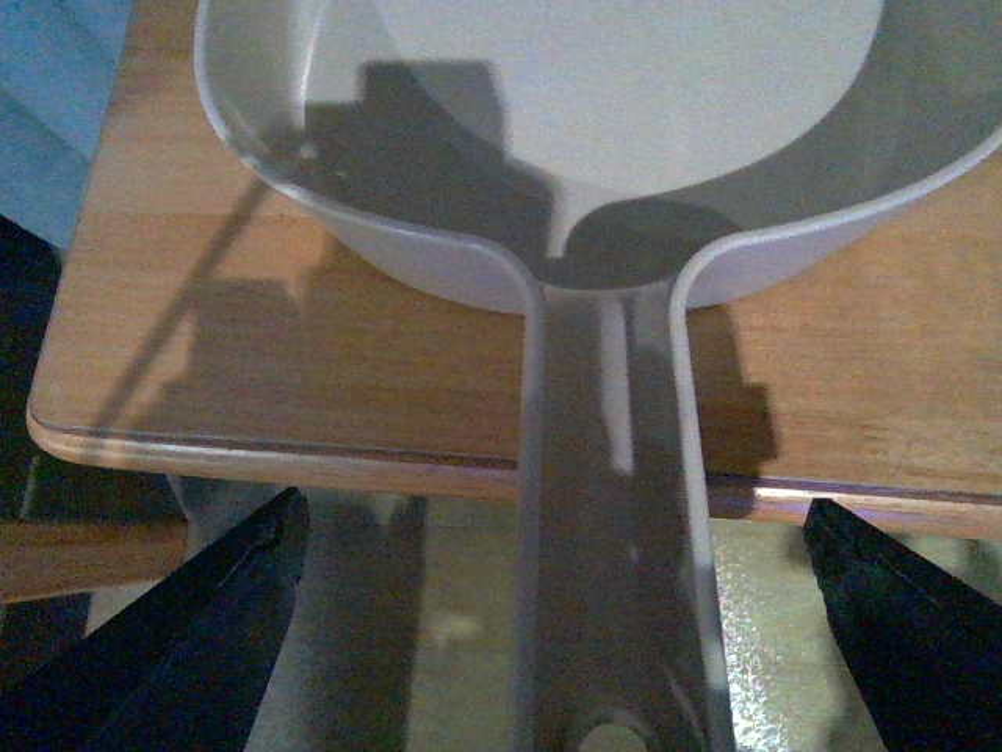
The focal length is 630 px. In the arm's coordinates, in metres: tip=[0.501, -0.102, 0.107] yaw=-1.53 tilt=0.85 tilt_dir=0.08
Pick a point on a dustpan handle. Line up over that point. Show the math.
Dustpan handle: pixel (611, 469)
Where the gripper would land: (555, 516)
Offset right in the image ≈ 0.010 m
Offset up in the image ≈ 0.010 m
Image right, in the arm's axes = (cos(yaw), sin(yaw)) = (cos(-1.53), sin(-1.53)) = (0.041, -0.999)
Image up, in the arm's axes = (-sin(yaw), cos(yaw)) = (0.999, 0.041)
Move = offset right × image right + offset up × image up = 0.010 × (0.041, -0.999) + 0.010 × (0.999, 0.041) = (0.010, -0.010) m
Goal = tip + move = (0.501, -0.102) + (0.010, -0.010) = (0.511, -0.112) m
Length of the move = √(0.010² + (-0.010)²) = 0.014 m
Lined up to begin with (within 0.02 m)? 0.014 < 0.02, so yes
